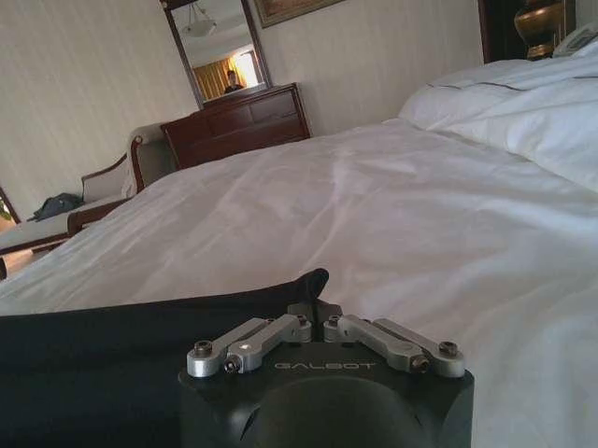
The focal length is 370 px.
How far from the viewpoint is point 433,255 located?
0.367 meters

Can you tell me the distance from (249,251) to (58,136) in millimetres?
3930

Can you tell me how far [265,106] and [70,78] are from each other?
1969 mm

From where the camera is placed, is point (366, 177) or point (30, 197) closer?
point (366, 177)

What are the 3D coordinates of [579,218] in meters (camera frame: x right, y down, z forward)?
(0.273, -0.008, 0.348)

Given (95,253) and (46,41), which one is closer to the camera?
(95,253)

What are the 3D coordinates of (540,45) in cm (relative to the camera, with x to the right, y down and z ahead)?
(129.0, -96.0, 190.3)

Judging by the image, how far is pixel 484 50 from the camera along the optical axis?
3003 millimetres

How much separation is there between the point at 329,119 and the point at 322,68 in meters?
0.443

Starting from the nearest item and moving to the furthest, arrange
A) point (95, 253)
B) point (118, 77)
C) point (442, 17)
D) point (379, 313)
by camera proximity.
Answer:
1. point (379, 313)
2. point (95, 253)
3. point (442, 17)
4. point (118, 77)

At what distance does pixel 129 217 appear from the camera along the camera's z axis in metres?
0.954

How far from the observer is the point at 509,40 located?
2862mm

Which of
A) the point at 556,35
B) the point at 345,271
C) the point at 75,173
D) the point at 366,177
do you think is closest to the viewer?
the point at 345,271

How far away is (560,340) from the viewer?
0.224m

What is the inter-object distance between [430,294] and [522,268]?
0.080 m

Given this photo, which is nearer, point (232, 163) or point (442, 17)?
point (232, 163)

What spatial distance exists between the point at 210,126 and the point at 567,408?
10.010 feet

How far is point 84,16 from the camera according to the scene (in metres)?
3.179

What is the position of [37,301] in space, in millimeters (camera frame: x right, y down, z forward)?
(-392, 114, 553)

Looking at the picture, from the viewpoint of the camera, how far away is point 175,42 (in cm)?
319.7

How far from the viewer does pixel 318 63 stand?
319.1 centimetres

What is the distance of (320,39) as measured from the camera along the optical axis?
312.3cm

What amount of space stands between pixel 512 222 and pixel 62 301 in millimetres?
588
